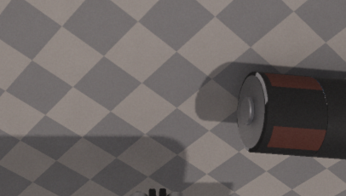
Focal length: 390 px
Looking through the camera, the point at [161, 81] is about 11 centimeters away.
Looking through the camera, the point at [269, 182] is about 14 centimeters away.
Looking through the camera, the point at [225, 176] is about 14 centimeters away.
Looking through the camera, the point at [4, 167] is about 13 centimeters away.
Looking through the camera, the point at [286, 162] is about 14 centimeters away.
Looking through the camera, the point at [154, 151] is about 13 centimeters away.
